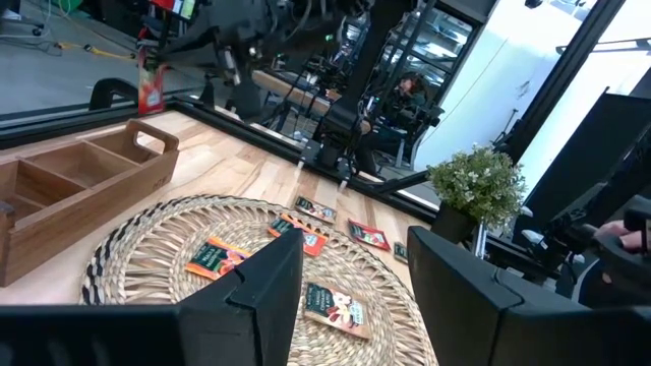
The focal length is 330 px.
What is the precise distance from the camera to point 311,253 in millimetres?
425

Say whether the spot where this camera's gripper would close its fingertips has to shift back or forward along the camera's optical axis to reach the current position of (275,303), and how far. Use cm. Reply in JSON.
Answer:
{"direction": "back", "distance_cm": 3.7}

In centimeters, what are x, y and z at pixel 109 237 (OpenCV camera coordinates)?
(-20.7, 4.7, 31.0)

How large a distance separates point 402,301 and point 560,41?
363.6 cm

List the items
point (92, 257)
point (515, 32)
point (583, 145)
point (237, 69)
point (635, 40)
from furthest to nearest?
point (515, 32) > point (635, 40) > point (583, 145) > point (237, 69) > point (92, 257)

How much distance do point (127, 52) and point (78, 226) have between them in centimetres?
425.0

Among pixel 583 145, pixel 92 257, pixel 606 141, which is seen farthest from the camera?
pixel 583 145

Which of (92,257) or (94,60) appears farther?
(94,60)

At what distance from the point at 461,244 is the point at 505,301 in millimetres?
711

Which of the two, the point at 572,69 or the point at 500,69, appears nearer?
the point at 572,69

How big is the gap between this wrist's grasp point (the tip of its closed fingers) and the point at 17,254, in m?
0.26

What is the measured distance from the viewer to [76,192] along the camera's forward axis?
294 millimetres

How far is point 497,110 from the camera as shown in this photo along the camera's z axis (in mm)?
3219

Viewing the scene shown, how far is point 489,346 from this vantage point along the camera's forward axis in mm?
63

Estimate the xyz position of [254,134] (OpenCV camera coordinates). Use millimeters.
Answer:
(-166, -120, 752)

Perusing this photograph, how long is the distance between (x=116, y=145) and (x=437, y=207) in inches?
25.91

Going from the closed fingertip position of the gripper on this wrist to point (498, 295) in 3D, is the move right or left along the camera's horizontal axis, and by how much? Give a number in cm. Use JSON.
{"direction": "right", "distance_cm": 2.3}

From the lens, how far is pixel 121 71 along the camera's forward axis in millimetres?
3257

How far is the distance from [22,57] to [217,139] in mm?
2992

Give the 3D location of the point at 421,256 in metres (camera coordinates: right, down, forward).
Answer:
(0.027, 0.020, 0.093)

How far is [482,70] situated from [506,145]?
2.95 m

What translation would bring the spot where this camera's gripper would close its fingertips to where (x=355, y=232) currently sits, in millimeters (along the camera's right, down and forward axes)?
(37, 57, 449)

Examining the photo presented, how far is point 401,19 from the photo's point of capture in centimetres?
59.0

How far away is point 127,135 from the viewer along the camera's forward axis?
42.0 cm

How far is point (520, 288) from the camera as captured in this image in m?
0.07

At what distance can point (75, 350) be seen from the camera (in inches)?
1.42
